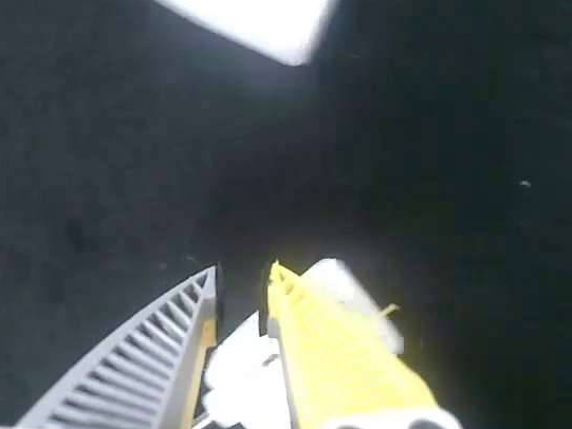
Query: Estimate depth: the point at <366, 175>.
Result: 14.8 centimetres.
Query: Estimate depth: the point at <305, 60>.
Result: 14.6 centimetres.
Query: Estimate depth: the point at <398, 180>.
Result: 14.8 centimetres.
Query: Estimate depth: the point at <305, 338>.
Result: 10.2 centimetres.
Query: Estimate depth: the point at <463, 2>.
Result: 14.7 centimetres.
Query: Estimate depth: the point at <447, 81>.
Result: 14.8 centimetres.
Query: distance from camera to the point at <264, 273>?
Result: 14.6 centimetres.
